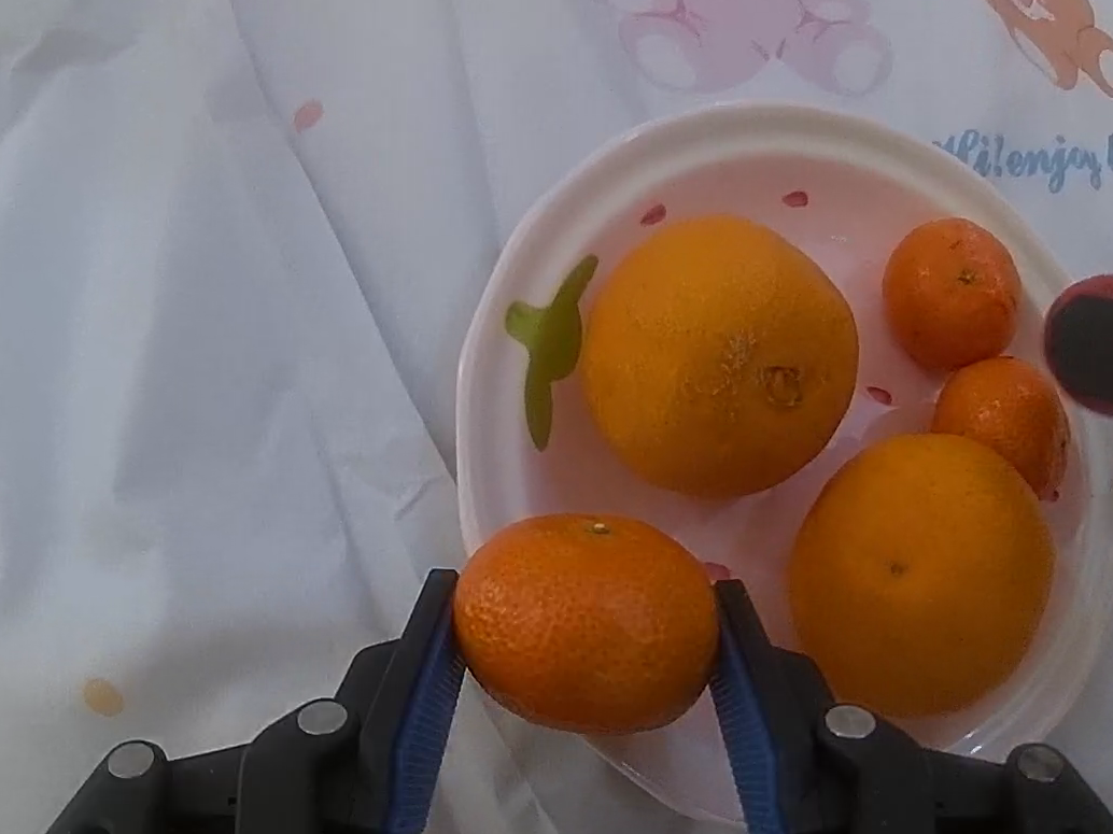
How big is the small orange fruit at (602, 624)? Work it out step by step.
Physical size ~ 4.1 cm
Edges: (454, 624), (717, 624)
Size in the image = 717 - 454 = 263 px
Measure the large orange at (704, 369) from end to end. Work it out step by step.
Physical size ~ 5.9 cm
Edges: (611, 448), (821, 271)
Size in the image = sqrt((821 - 611)**2 + (448 - 271)**2) = 275 px
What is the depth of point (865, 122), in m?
0.176
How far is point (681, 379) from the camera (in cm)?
12.6
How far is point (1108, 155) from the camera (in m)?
0.199
